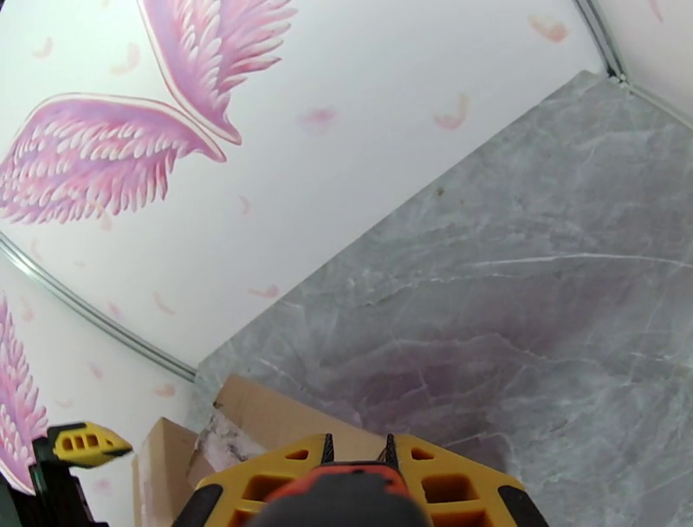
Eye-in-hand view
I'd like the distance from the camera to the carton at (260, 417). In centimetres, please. 26.6cm
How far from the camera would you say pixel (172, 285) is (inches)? 28.1in
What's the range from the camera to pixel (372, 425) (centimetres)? 39.1cm
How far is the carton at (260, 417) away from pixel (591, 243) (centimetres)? 35.0cm
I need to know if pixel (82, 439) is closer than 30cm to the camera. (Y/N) Y
